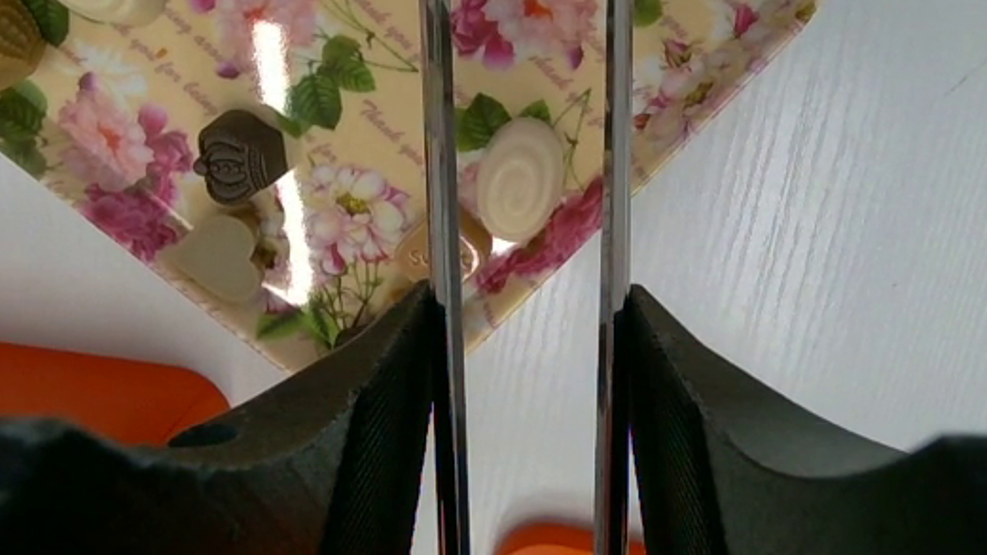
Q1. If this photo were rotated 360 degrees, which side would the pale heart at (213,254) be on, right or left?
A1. Left.

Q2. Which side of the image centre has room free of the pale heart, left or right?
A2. Right.

